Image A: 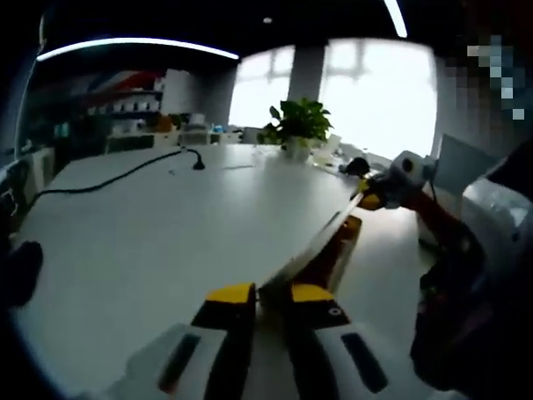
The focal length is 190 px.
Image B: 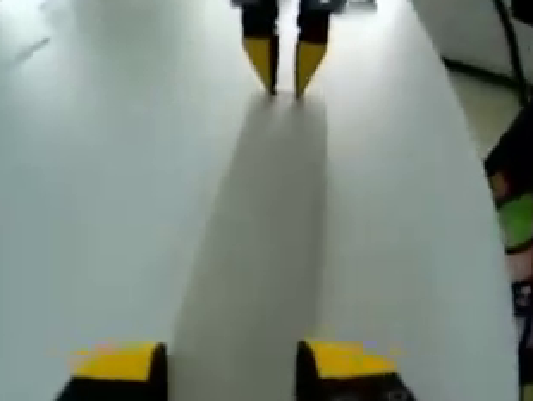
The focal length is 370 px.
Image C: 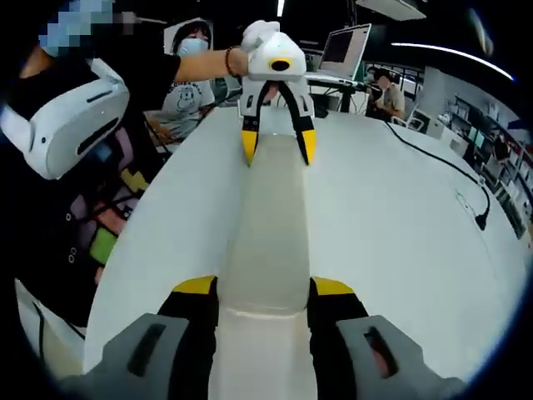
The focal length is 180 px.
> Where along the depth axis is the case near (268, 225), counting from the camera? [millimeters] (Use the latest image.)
About 133mm
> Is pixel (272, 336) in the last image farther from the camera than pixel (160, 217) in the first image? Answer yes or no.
No
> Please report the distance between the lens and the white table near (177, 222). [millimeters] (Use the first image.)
About 256mm
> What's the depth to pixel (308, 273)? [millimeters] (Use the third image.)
About 104mm
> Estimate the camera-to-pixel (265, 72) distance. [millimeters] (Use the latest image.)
About 187mm
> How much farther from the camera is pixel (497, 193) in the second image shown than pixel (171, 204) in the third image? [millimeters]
79mm
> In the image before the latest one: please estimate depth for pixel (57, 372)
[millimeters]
About 145mm
